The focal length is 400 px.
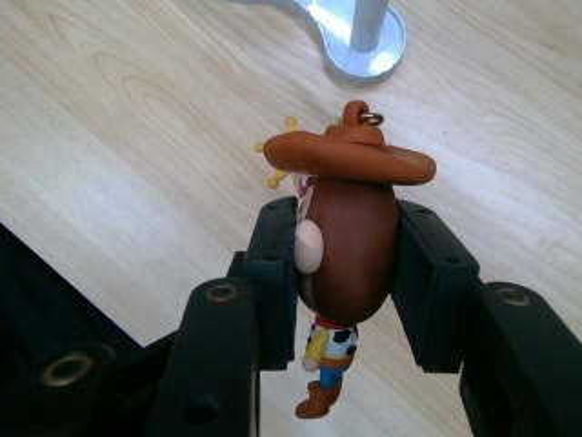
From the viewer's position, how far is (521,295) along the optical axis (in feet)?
0.230

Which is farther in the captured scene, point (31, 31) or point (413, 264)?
point (31, 31)

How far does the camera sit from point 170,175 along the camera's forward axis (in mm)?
293

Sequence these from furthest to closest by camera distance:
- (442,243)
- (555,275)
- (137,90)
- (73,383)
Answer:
(137,90)
(555,275)
(442,243)
(73,383)

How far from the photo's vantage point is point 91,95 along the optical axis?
0.301m

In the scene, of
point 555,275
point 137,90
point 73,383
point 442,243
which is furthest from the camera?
point 137,90

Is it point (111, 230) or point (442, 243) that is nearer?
point (442, 243)

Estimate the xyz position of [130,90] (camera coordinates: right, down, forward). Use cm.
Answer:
(-11.9, -9.5, 29.9)

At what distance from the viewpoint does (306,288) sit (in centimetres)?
9.3

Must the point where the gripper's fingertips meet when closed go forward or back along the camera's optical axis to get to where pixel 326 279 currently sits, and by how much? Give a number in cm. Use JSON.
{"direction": "back", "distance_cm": 2.2}

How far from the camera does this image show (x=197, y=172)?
292mm

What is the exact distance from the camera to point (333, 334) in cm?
9.4

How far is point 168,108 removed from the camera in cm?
29.6

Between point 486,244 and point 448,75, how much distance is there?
127mm

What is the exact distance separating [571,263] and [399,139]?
152 millimetres

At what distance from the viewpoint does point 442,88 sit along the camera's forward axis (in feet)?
0.931

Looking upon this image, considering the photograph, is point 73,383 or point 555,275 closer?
point 73,383

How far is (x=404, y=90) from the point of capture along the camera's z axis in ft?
0.936

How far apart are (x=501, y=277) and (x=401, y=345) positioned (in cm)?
8.6

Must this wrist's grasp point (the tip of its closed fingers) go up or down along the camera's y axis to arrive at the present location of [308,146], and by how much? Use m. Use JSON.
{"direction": "up", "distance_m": 0.022}

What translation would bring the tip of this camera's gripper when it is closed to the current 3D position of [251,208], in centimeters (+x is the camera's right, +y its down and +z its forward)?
(-4.3, -1.4, 17.6)

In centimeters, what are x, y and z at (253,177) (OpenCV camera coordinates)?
(-2.7, -3.0, 28.9)

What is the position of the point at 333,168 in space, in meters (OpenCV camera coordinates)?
(0.009, -0.011, 0.085)

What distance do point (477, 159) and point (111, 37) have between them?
286 mm

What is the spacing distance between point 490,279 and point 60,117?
1.100 ft

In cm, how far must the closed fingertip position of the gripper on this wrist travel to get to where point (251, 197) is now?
18.3

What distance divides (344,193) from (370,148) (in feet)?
0.040
